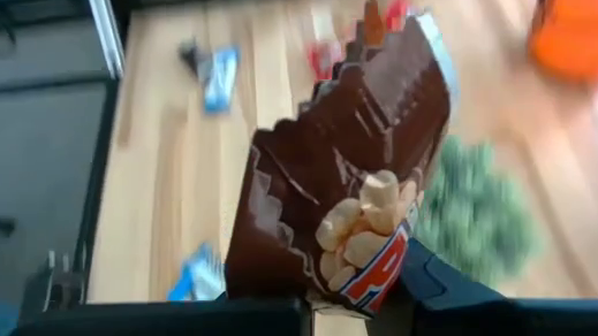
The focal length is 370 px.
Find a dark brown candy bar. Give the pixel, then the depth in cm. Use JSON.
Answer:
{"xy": [341, 184], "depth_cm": 6.9}

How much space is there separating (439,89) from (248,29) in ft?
1.693

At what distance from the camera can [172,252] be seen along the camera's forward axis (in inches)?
15.88

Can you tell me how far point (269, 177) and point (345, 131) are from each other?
0.054ft

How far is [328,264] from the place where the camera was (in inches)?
2.65

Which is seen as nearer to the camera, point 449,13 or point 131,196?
point 131,196

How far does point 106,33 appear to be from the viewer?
0.516 metres

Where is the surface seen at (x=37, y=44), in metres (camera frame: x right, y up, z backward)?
(-0.408, 0.193, -0.590)

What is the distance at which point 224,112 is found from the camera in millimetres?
481

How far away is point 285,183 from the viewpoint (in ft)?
0.229

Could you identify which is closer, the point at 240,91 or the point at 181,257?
the point at 181,257

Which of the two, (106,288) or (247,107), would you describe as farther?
(247,107)

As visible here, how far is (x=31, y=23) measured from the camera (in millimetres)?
590

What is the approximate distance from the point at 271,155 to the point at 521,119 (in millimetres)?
451

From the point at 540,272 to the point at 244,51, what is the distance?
0.441m

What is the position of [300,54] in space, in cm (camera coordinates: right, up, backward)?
(0.2, 15.5, -51.1)

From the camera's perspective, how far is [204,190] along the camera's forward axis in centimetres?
43.3

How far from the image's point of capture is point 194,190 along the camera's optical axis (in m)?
0.434
